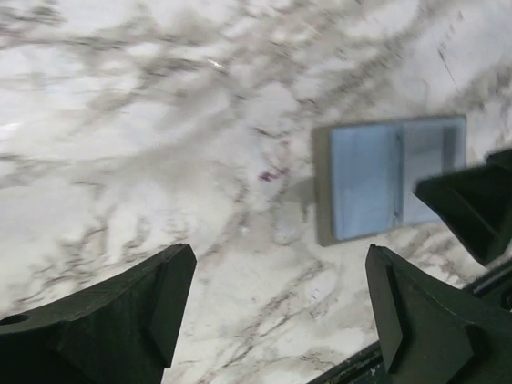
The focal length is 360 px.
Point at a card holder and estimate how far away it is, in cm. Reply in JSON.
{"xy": [371, 165], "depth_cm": 30.4}
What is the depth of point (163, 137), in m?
0.251
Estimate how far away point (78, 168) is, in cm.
23.6
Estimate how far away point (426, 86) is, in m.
0.321
